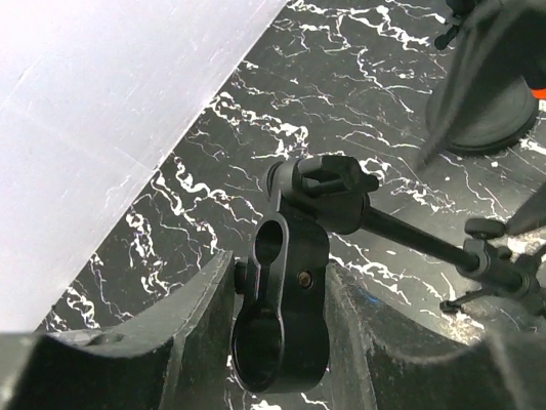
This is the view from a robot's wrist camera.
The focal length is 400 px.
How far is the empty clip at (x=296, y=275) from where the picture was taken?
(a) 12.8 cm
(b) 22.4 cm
a
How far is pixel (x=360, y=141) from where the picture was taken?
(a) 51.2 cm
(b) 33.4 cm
a
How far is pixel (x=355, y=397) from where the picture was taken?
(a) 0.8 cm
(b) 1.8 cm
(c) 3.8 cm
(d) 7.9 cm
d
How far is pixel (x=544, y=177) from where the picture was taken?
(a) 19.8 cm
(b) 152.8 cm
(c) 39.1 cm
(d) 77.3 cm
c
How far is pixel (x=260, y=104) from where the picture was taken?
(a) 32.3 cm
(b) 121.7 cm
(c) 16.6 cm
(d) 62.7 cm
d
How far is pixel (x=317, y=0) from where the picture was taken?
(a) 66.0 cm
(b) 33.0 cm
a
